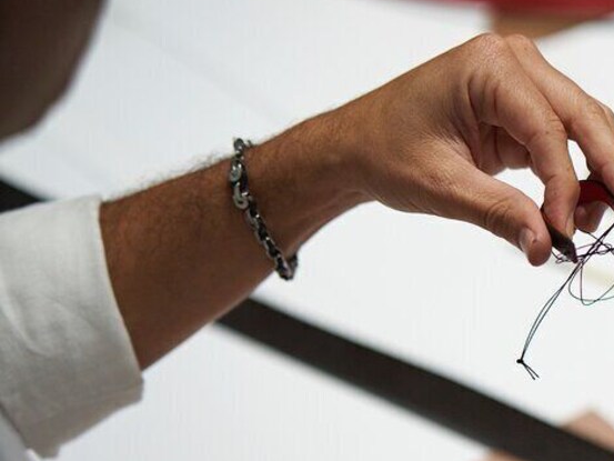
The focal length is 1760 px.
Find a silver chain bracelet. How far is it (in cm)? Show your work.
Location: (253, 212)
Edges: (233, 143), (285, 280)
Apparent span = √((285 - 233)² + (280 - 143)²) = 147 px
Physical span ≈ 6.8 cm
Distance from the camera = focal length × physical span / apparent span = 1760 × 6.8 / 147 = 81.4 cm
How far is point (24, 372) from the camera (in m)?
0.781
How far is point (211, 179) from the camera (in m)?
0.825
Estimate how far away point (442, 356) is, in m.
1.018
